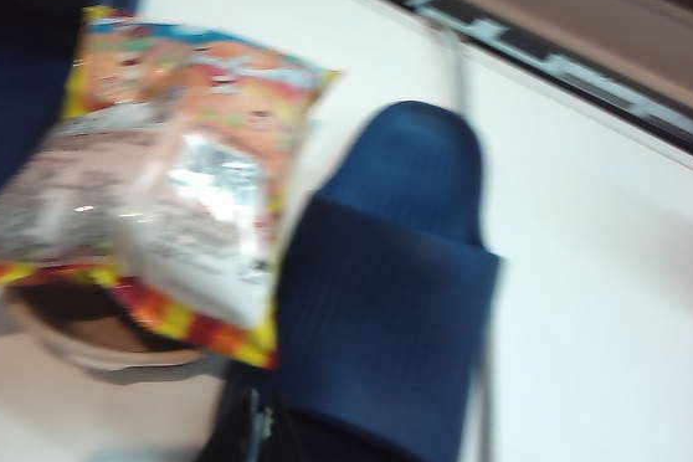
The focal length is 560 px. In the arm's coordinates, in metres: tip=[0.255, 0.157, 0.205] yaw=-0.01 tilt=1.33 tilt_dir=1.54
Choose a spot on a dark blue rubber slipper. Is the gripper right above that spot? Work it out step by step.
Dark blue rubber slipper: at (389, 281)
Going straight down, the gripper lands: below the picture
Gap right in the picture ~ 0.050 m
Gap up in the picture ~ 0.099 m
Picture right, in the arm's axes = (cos(yaw), sin(yaw)) = (cos(-0.01), sin(-0.01)) = (1.000, -0.010)
Picture up, in the arm's axes = (-sin(yaw), cos(yaw)) = (0.010, 1.000)
Move = gap right * picture right + gap up * picture up = 0.050 * (1.000, -0.010) + 0.099 * (0.010, 1.000) = (0.051, 0.099) m
Target = tip + move = (0.255, 0.157) + (0.051, 0.099) = (0.306, 0.256) m
Length of the move = sqrt(0.051**2 + 0.099**2) = 0.111 m
Lined up (within 0.02 m)? 0.111 >= 0.02, so no
